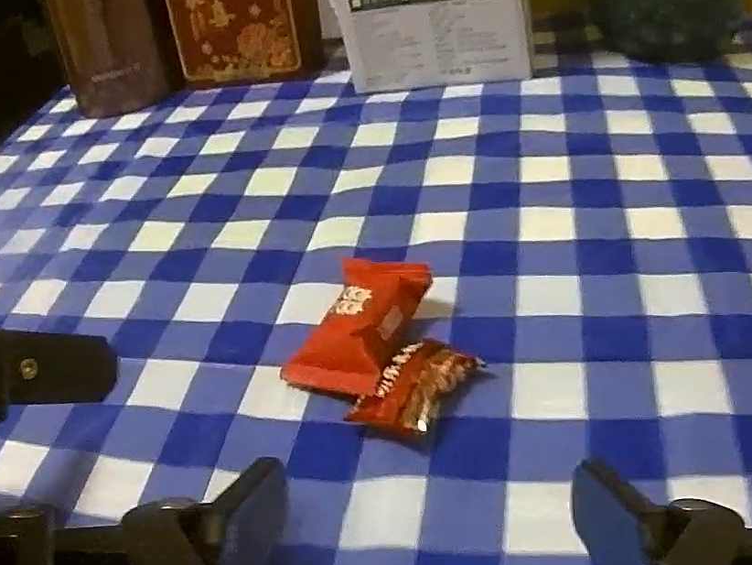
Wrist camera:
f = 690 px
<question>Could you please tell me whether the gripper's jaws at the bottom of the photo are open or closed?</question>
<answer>Open</answer>
<question>I'm wondering whether the smaller shiny red candy @ (417,384) is less wide than 4.2 cm.</question>
<answer>Yes</answer>
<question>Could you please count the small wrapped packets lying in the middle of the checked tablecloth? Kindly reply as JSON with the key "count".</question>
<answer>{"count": 2}</answer>
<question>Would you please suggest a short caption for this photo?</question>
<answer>Red wrapped sweets on a checked tablecloth</answer>
